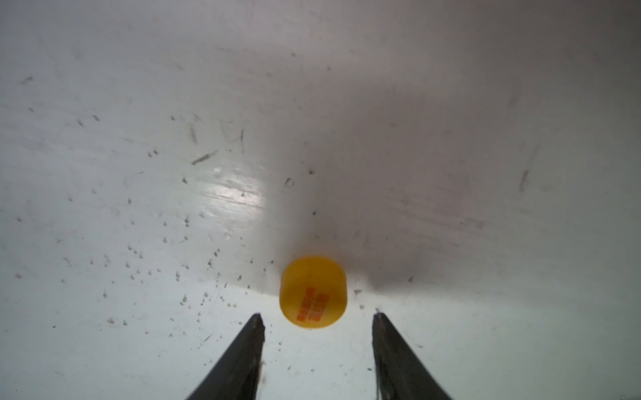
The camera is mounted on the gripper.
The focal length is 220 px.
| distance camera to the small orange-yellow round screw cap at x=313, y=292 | 9cm |
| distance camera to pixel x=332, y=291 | 9cm |
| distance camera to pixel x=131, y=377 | 13cm |
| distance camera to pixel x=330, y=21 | 7cm |
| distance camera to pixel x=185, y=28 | 7cm |
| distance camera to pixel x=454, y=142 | 8cm |
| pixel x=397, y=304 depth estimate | 11cm |
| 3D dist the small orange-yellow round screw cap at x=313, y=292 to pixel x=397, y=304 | 5cm |
